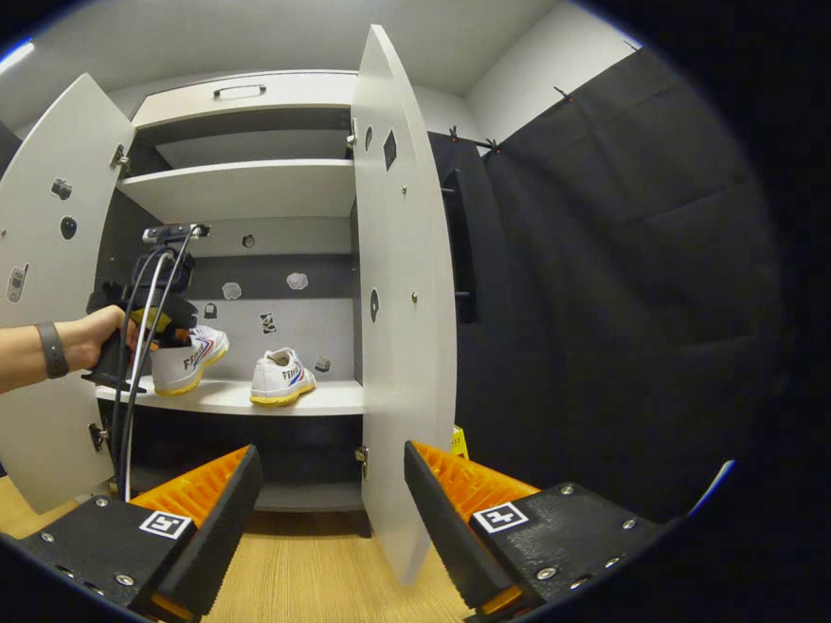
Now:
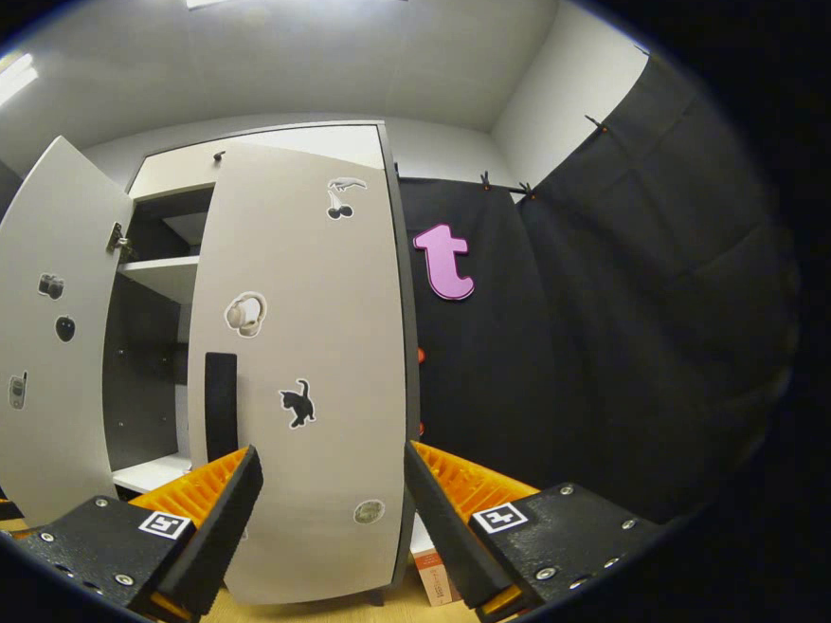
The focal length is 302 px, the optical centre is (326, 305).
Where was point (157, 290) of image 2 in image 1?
[147, 209]
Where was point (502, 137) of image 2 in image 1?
[475, 101]
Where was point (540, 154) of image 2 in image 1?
[508, 116]
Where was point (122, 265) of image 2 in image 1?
[121, 180]
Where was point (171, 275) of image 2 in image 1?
[165, 188]
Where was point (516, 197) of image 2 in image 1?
[482, 151]
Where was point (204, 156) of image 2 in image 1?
[204, 93]
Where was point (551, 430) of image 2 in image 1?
[512, 361]
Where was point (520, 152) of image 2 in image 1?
[490, 113]
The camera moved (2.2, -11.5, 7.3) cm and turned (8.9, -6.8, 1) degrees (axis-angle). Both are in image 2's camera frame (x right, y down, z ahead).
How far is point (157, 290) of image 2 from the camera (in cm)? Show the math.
Same point in image 1: (147, 209)
Lens distortion: too large to triangulate
Depth ≈ 59.5 cm
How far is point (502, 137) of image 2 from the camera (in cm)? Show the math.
Same point in image 1: (475, 101)
Lens distortion: too large to triangulate
Depth ≈ 147.1 cm
